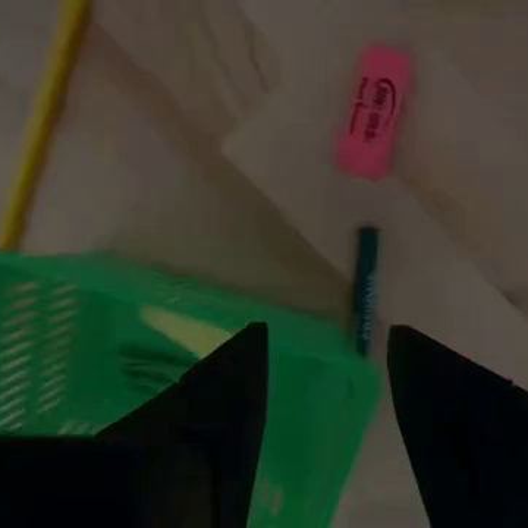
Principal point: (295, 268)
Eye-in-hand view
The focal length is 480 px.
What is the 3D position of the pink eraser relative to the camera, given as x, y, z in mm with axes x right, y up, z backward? (34, 65, -196)
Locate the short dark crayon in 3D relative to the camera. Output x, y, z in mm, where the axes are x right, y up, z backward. (32, -8, -215)
